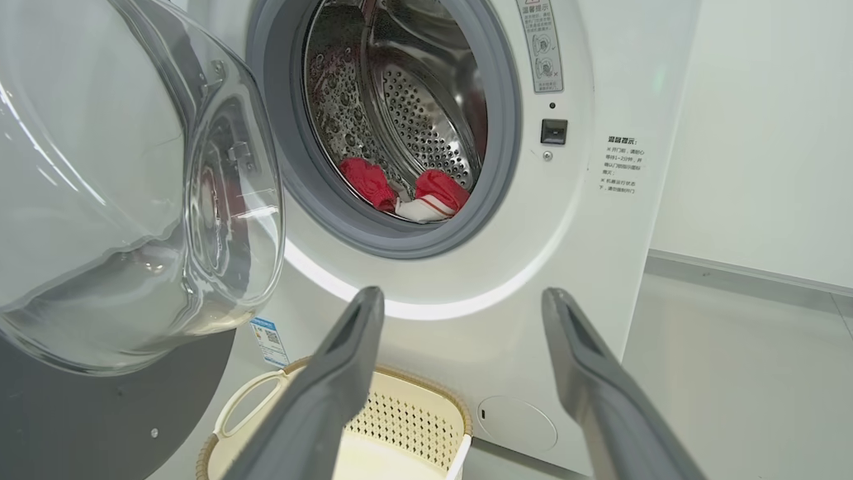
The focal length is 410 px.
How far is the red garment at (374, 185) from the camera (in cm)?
58.4
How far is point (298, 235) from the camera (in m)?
0.530
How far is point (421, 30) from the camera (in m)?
0.677
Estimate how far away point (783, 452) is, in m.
0.558
